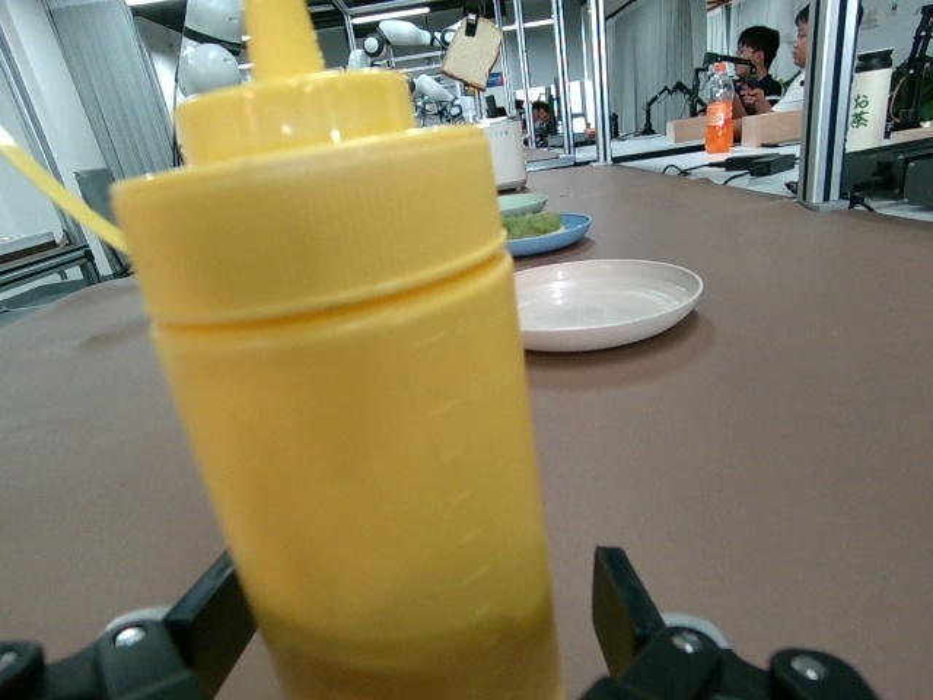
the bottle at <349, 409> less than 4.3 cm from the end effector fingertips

no

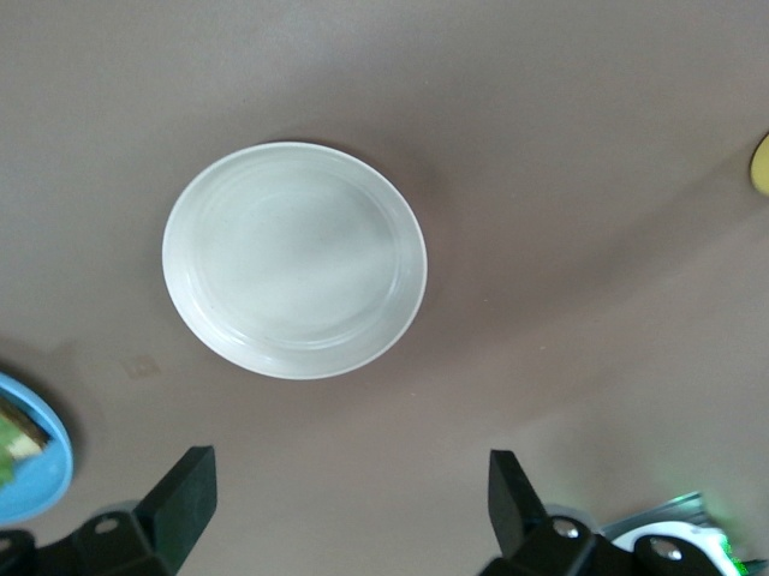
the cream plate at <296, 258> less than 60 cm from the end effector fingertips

yes

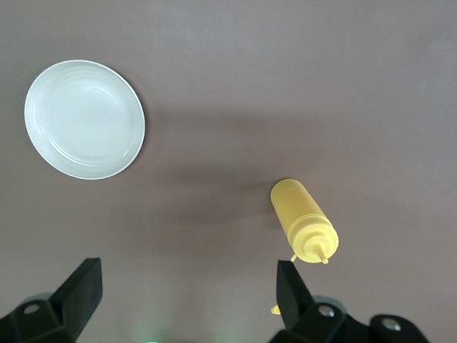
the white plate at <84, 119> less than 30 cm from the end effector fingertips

no

